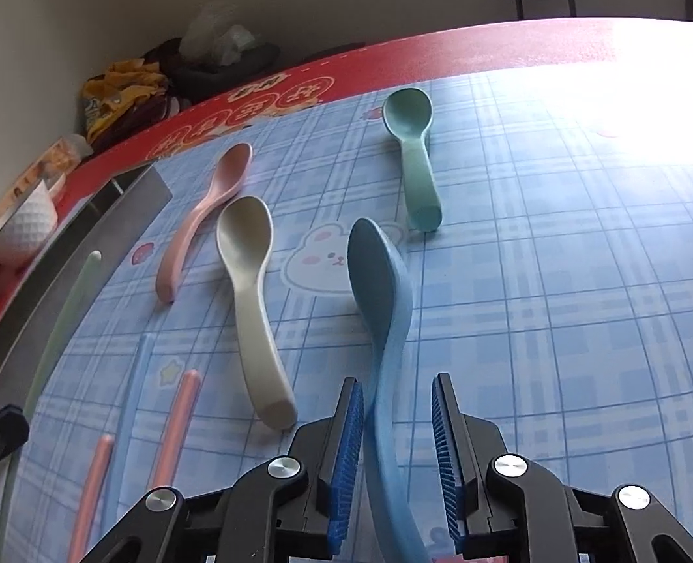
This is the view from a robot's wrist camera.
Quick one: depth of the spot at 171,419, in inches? 6.4 in
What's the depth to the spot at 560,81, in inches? 10.5 in
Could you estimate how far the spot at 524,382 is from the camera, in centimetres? 12.5 cm
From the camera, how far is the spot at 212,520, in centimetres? 6.7 cm
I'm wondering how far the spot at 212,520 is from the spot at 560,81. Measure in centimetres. 35.4 cm
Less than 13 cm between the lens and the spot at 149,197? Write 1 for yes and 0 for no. 0
